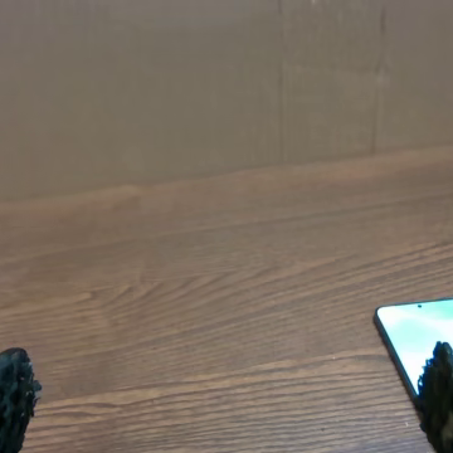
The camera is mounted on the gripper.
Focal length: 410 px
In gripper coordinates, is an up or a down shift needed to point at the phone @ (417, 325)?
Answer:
Down.
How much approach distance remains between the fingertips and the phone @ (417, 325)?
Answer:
7.0 inches.
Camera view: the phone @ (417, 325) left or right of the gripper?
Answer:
Right.
